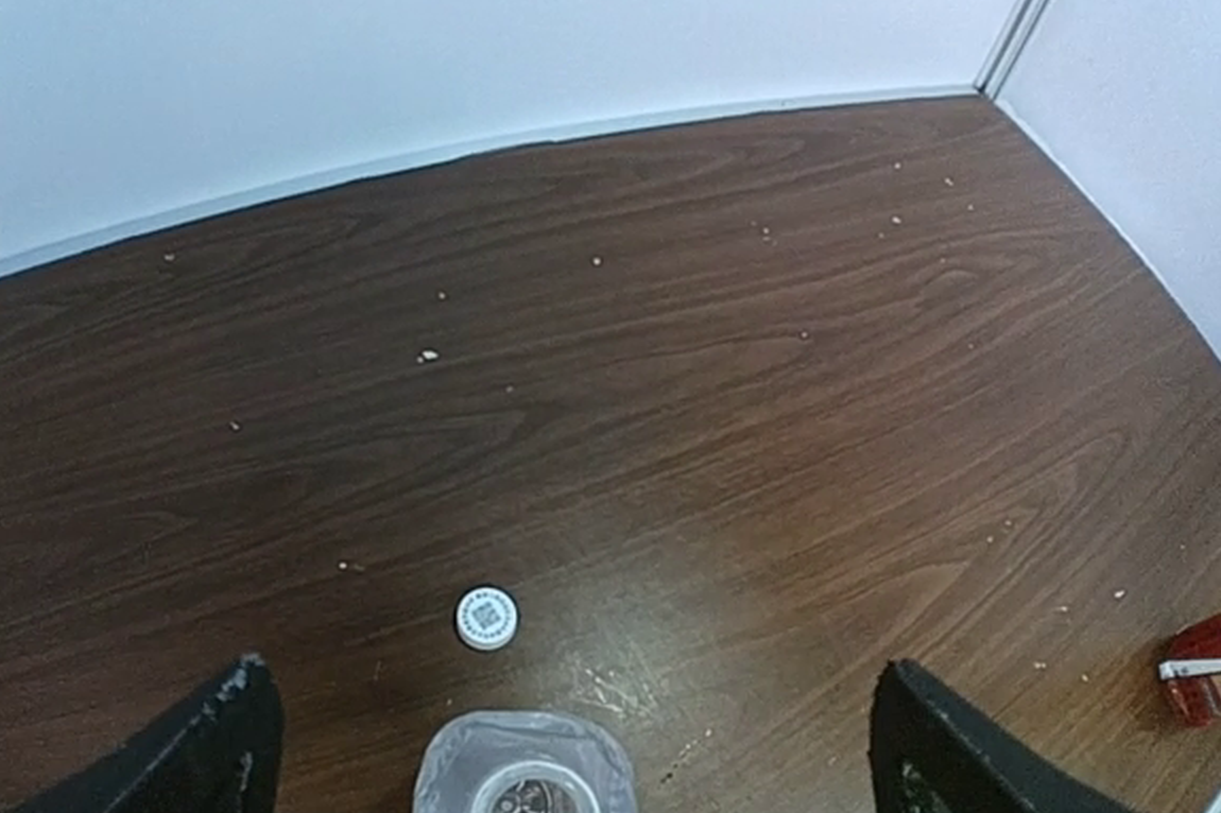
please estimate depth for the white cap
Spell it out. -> thirty-four centimetres
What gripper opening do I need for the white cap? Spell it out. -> three centimetres
